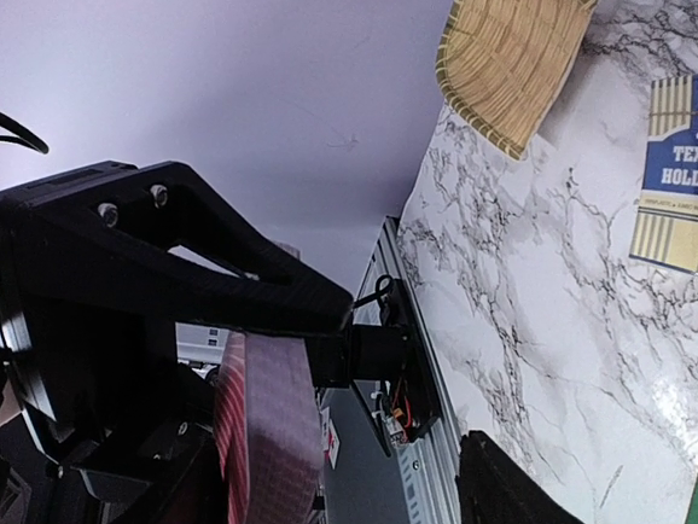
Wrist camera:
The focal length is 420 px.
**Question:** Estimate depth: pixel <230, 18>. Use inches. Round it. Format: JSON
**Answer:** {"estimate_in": 16}

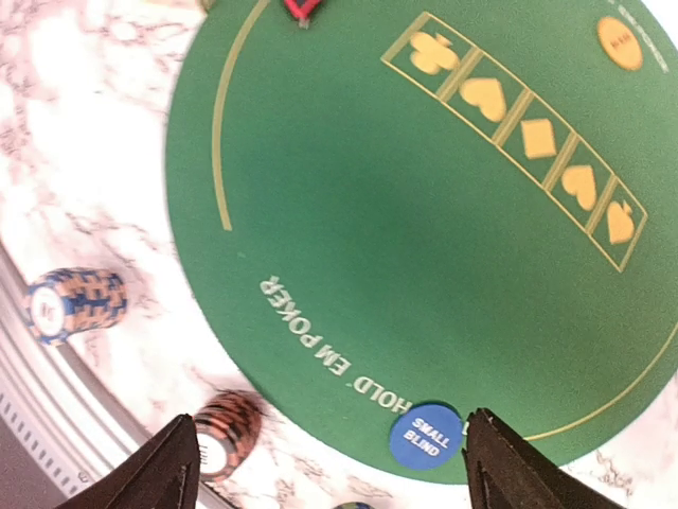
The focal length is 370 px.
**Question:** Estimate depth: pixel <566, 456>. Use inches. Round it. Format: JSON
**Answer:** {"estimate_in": 8}

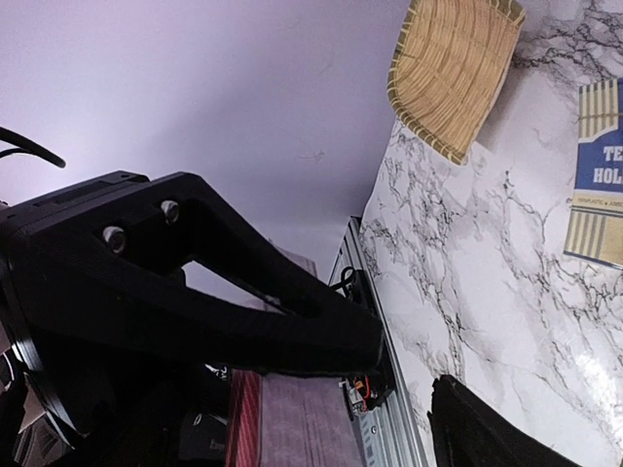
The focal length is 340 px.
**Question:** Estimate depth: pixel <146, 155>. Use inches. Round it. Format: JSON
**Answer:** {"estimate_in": 19}

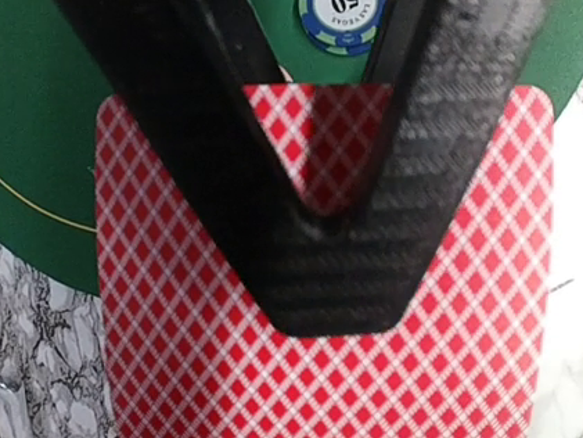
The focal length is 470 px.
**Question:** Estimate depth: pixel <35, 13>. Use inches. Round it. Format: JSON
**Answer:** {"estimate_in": 9}

